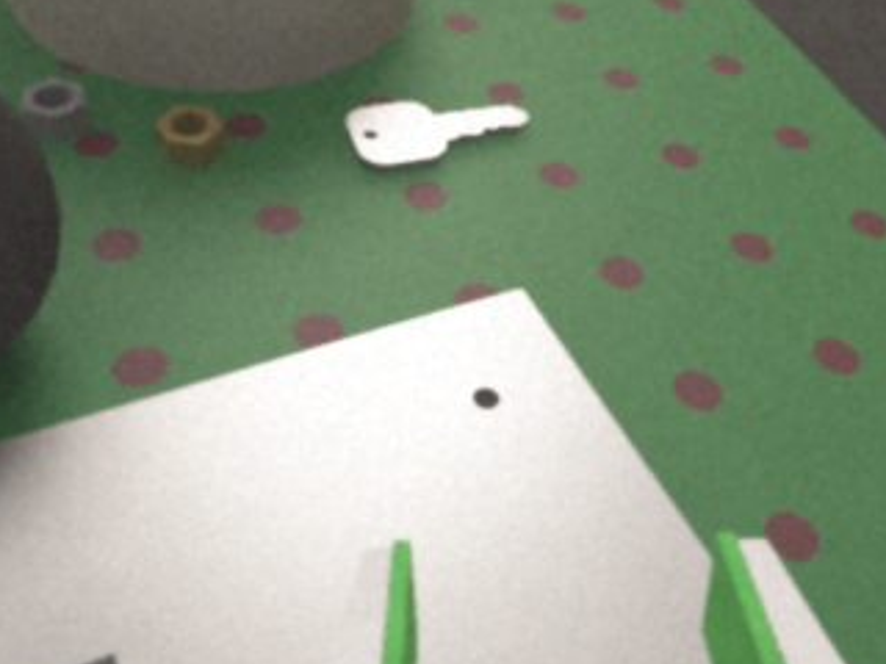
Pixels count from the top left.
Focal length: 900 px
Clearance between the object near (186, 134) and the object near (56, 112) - 16 mm
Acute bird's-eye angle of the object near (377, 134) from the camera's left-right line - 20°
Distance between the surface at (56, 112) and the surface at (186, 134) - 27 mm
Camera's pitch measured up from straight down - 42°
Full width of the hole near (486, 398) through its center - 5 mm
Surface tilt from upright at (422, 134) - 89°
